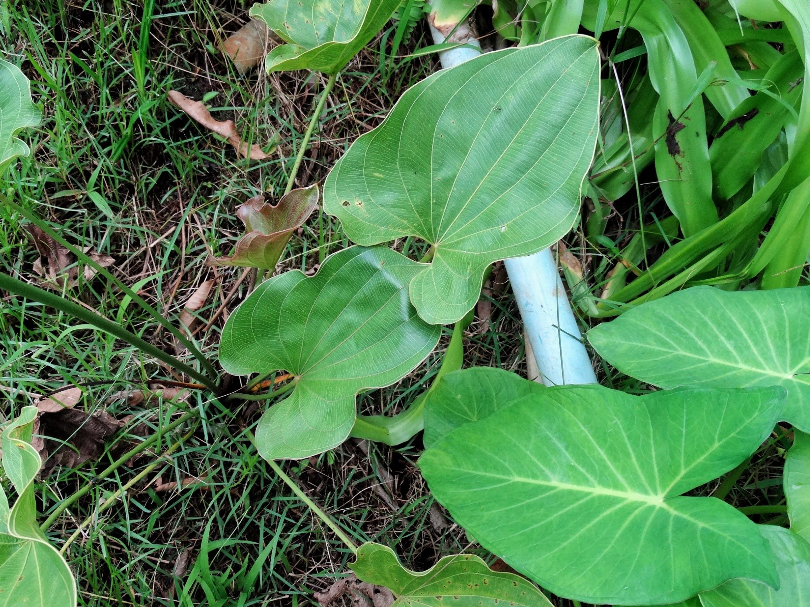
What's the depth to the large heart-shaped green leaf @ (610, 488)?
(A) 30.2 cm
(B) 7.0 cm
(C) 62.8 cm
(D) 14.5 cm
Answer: (C) 62.8 cm
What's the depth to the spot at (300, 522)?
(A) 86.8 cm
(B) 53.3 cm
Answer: (A) 86.8 cm
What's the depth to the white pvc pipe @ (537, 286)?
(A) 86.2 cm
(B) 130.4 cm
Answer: (A) 86.2 cm
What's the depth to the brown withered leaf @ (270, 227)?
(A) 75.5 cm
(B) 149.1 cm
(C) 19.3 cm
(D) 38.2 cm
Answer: (A) 75.5 cm
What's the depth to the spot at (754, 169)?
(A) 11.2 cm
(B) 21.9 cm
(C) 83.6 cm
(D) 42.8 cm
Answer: (C) 83.6 cm
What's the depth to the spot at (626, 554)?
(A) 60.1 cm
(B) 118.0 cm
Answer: (A) 60.1 cm
